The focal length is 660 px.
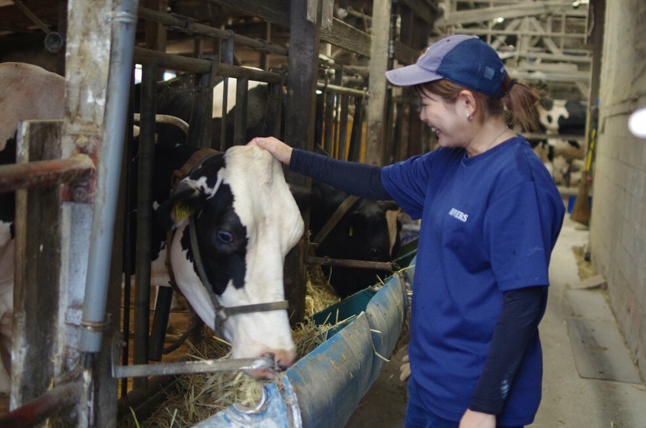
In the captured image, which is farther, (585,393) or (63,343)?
(585,393)

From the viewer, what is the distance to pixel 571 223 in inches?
437

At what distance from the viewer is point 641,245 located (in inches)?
190

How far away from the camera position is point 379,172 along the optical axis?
97.6 inches

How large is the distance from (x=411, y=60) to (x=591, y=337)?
9.28 ft

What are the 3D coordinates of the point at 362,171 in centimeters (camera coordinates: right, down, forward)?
(15, -16, 251)

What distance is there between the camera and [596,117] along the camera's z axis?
32.3 ft

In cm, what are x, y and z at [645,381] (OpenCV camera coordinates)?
(212, 110, 434)

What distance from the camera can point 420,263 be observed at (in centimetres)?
202

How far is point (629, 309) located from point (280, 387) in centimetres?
406

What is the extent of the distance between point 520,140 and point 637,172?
3.93 meters

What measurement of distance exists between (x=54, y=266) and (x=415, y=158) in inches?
51.2

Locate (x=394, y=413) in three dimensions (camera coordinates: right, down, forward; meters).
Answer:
(0.41, 1.12, 3.72)

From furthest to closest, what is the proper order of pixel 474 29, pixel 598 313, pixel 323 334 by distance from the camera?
1. pixel 474 29
2. pixel 598 313
3. pixel 323 334

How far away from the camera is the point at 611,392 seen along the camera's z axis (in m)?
4.20

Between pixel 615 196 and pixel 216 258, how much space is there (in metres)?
5.48

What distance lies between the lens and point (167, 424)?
241 centimetres

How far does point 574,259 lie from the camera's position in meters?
8.36

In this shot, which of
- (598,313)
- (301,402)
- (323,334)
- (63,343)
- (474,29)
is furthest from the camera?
(474,29)

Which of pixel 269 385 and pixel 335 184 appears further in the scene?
pixel 335 184

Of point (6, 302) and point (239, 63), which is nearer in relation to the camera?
point (6, 302)

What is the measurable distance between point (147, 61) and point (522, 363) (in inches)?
60.8

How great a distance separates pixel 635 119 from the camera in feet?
16.7
